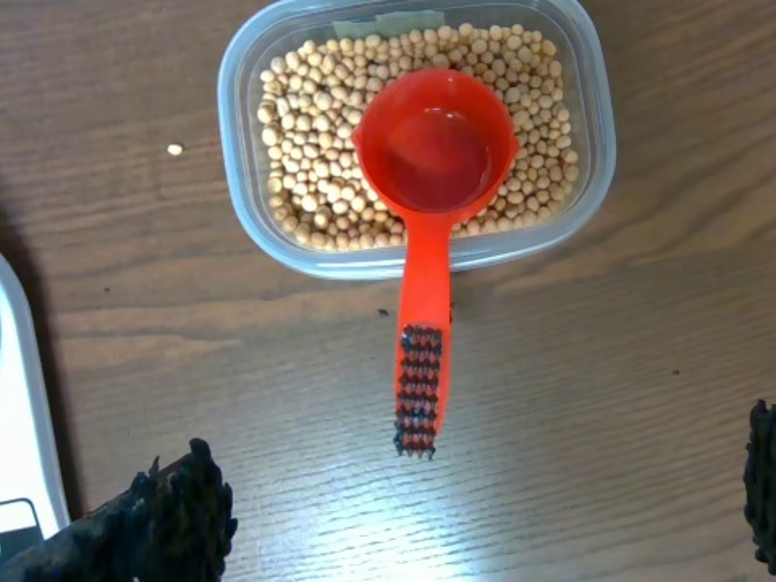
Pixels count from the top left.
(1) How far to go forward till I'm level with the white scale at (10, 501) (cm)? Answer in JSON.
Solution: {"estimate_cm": 12}
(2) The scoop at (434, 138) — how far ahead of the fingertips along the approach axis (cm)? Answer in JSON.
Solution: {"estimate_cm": 16}
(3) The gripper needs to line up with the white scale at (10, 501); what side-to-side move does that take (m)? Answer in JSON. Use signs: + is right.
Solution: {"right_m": -0.23}
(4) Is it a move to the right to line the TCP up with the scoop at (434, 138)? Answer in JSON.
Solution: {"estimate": false}
